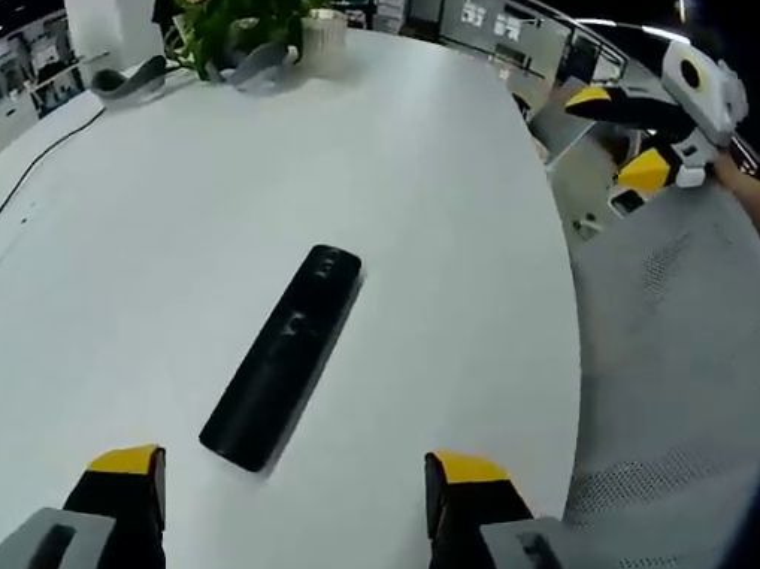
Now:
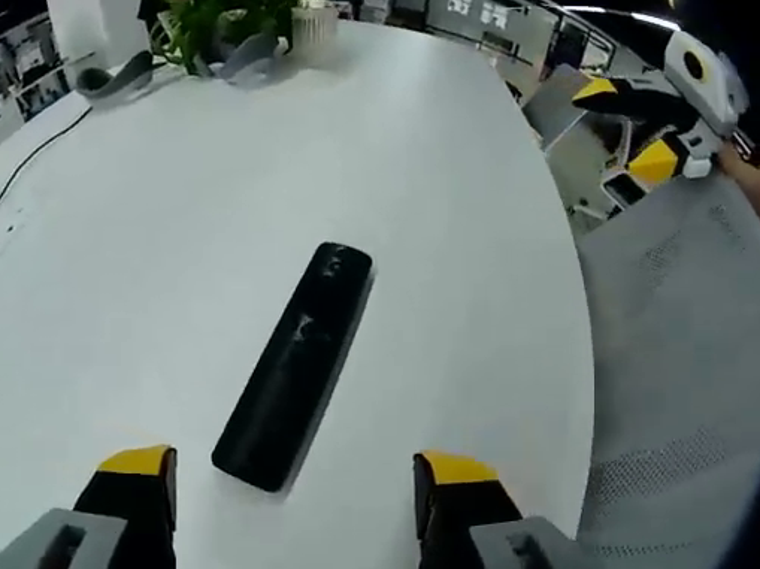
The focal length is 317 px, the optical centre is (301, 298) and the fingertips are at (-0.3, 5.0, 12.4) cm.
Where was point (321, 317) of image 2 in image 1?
[311, 314]
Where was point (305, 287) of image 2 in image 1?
[296, 286]
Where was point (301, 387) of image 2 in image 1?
[287, 377]
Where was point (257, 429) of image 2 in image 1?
[243, 416]
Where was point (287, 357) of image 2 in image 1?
[275, 351]
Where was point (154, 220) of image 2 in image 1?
[161, 219]
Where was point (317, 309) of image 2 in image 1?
[307, 307]
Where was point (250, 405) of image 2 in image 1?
[237, 393]
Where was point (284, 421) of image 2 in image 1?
[269, 408]
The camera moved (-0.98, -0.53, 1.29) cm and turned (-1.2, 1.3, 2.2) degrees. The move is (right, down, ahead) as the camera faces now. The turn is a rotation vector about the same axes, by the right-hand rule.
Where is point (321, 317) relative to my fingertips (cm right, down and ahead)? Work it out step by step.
Match in image 1: (311, 314)
Lens distortion: small
Without the rotation = (311, 314) rotated by (1.2, -1.3, -2.2) degrees = (304, 307)
Parallax in x = 304 - 321 = -17 px
Pixels from centre = 304 - 301 = 3 px
Depth = (focal length × move right - pixels from centre × move ahead) / parallax = (317 × (-0.98) - 3 × 1.29) / (-17) = (-310.66 - 3.87) / (-17) = -314.53 / (-17) = 18.5 cm
Right of the camera = (x - centre x) × depth / focal length = (321 - 301) × 18.5 / 317 = 1.2 cm
Down from the camera = (y - centre y) × depth / focal length = (317 - 298) × 18.5 / 317 = 1.1 cm
From the fingertips = (right, down, depth) - fingertips = (1.2, 1.1, 18.5) - (-0.3, 5.0, 12.4) = (1.5, -3.9, 6.1) cm
If I closed now, would that point be between the fingertips? no
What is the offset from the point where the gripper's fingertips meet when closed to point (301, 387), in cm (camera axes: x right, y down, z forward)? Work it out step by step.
Match in image 1: (287, 377)
Lens distortion: small
Without the rotation = (287, 377) rotated by (1.2, -1.3, -2.2) degrees = (283, 371)
Parallax in x = 283 - 301 = -18 px
Pixels from centre = 283 - 301 = -18 px
Depth = (focal length × move right - pixels from centre × move ahead) / parallax = (317 × (-0.98) - (-18) × 1.29) / (-18) = (-310.66 - (-23.22)) / (-18) = -287.44 / (-18) = 16.0 cm
Right of the camera = (x - centre x) × depth / focal length = (301 - 301) × 16.0 / 317 = 0.0 cm
Down from the camera = (y - centre y) × depth / focal length = (387 - 298) × 16.0 / 317 = 4.5 cm
From the fingertips = (right, down, depth) - fingertips = (0.0, 4.5, 16.0) - (-0.3, 5.0, 12.4) = (0.3, -0.5, 3.6) cm
If I closed now, would that point be between the fingertips? no
